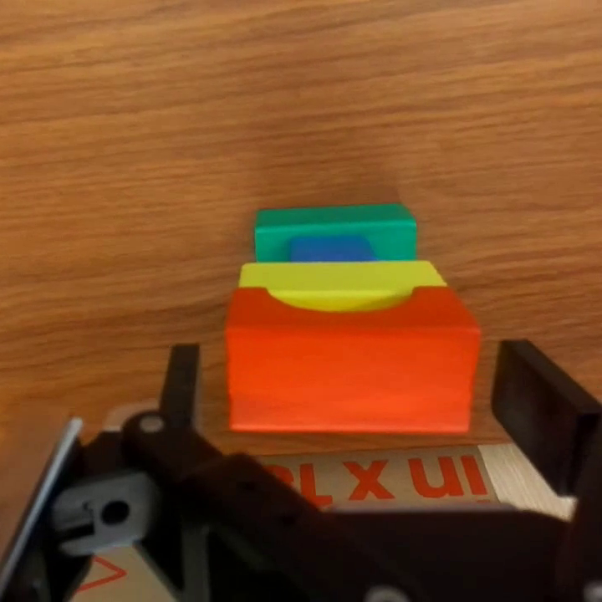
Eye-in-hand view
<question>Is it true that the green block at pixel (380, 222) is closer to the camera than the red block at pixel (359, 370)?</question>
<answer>no</answer>
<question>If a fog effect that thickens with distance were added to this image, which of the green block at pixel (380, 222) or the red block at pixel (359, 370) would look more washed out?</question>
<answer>the green block</answer>
